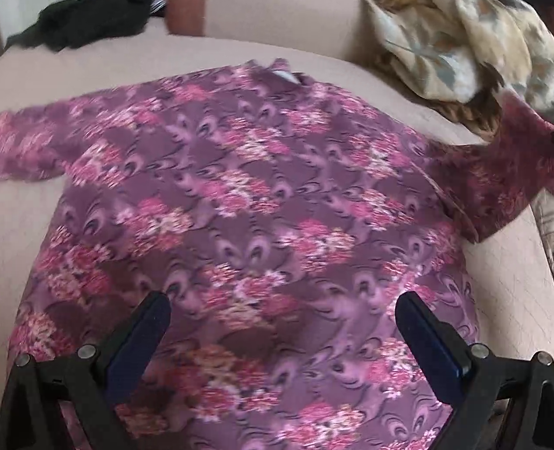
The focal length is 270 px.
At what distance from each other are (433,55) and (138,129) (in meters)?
0.504

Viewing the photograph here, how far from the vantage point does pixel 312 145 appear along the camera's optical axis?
31.1 cm

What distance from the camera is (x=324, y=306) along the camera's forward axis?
0.629 feet

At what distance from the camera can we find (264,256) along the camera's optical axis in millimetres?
226

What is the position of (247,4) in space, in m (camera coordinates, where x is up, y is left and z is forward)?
(0.435, 0.061, 0.399)

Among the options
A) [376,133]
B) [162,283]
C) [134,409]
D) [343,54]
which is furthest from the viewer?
[343,54]

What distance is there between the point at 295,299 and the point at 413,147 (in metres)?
0.270

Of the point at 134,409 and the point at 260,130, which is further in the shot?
the point at 260,130

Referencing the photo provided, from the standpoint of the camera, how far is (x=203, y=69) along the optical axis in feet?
1.206

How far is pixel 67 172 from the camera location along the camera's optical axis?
0.214 m

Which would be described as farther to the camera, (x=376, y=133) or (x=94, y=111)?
(x=376, y=133)

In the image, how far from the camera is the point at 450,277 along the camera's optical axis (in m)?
0.250

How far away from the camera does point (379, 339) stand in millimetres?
188

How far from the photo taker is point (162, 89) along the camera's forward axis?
285 mm

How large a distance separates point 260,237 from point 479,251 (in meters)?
0.301

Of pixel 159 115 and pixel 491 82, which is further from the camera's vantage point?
pixel 491 82

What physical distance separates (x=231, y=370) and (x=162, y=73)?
0.408 meters

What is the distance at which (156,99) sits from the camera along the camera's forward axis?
10.63 inches

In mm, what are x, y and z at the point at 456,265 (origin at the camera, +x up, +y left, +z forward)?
(-48, -205, 257)

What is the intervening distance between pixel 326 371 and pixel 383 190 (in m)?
0.208

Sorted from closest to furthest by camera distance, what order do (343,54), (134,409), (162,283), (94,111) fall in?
1. (134,409)
2. (162,283)
3. (94,111)
4. (343,54)

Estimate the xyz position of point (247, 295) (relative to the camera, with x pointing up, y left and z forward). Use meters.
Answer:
(-0.054, 0.023, 0.201)

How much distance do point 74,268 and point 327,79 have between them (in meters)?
0.458
